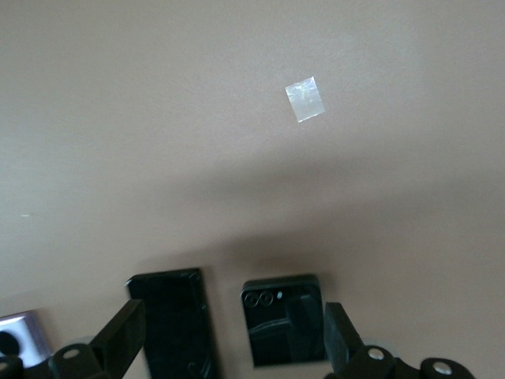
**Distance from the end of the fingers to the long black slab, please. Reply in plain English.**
The distance separating the long black slab from the fingertips is 0.152 m.

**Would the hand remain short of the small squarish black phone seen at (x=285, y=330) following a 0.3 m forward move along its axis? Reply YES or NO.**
NO

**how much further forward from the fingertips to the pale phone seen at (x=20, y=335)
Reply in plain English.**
Only counting the approach direction, the pale phone seen at (x=20, y=335) is forward of the fingertip plane by 0.129 m.

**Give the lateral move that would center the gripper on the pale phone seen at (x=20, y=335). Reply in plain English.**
The side-to-side move that centers the gripper on the pale phone seen at (x=20, y=335) is 0.223 m to the left.

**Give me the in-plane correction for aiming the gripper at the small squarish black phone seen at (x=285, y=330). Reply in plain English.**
To face the small squarish black phone seen at (x=285, y=330) head-on, the hand should translate 0.038 m to the right and 0.073 m down.

